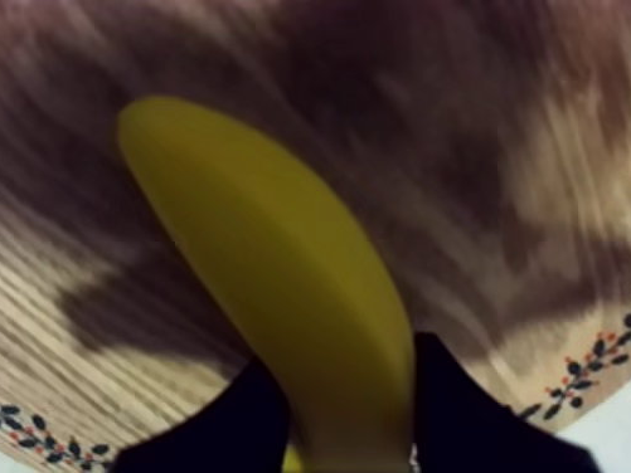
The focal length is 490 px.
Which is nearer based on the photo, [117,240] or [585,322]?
[117,240]

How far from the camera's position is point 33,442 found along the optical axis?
0.440 feet

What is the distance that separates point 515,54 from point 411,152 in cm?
3.1

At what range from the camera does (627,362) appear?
0.454 feet

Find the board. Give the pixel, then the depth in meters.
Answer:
(587,164), 0.104 meters

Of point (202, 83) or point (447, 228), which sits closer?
point (202, 83)

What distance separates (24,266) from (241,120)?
66mm

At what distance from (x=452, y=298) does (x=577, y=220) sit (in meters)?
0.039

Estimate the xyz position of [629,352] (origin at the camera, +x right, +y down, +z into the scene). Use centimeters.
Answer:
(10.4, 4.0, 13.6)

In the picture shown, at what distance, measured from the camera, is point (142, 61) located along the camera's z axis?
86mm

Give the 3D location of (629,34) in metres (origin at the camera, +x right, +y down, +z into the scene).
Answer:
(0.069, -0.046, 0.086)

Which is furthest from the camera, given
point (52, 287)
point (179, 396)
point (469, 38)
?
point (179, 396)

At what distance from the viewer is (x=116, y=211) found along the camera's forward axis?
10.3 centimetres

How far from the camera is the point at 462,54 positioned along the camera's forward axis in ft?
0.295

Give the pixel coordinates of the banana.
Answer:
[262,252]

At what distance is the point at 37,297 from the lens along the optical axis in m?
0.111

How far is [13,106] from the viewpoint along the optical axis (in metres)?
0.087

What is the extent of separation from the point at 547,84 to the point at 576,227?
40mm

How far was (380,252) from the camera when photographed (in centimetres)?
11.4
